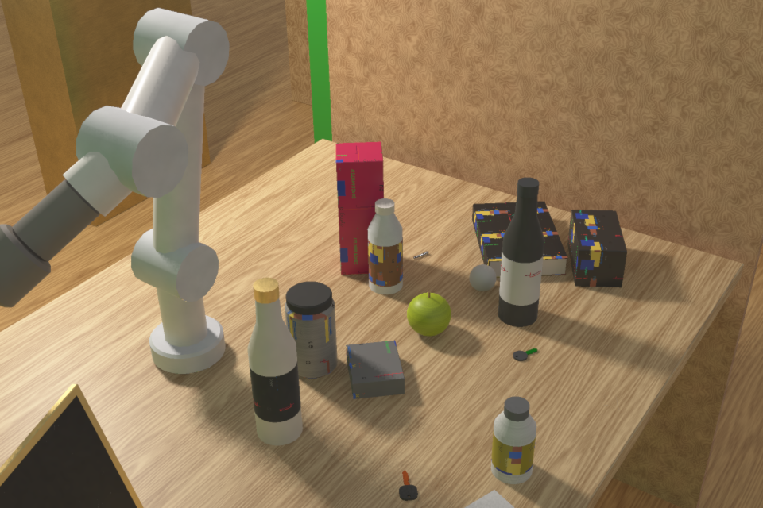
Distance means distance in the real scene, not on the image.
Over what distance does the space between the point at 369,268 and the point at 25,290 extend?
61.1 centimetres

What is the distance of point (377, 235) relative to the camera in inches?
56.17

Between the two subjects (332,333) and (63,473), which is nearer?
(63,473)

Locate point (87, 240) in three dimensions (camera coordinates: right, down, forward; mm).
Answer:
(-897, -40, 2850)

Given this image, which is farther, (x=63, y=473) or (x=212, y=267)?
(x=212, y=267)

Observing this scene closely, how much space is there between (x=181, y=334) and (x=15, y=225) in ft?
1.23

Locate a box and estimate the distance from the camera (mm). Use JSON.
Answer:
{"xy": [357, 200], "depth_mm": 1456}

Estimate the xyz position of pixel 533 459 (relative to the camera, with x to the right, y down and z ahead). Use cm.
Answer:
(19.2, 25.9, 117.4)

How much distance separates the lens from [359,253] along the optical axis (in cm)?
151.0

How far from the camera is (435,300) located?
4.477ft

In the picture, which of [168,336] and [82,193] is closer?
[82,193]

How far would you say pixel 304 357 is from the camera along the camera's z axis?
1285mm

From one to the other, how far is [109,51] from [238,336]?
164.7 centimetres

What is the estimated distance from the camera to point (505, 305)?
1.40 metres

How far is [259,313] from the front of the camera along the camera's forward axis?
110.9 centimetres

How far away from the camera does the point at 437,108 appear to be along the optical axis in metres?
1.82

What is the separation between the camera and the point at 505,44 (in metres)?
1.67

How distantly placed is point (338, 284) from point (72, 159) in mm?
1605
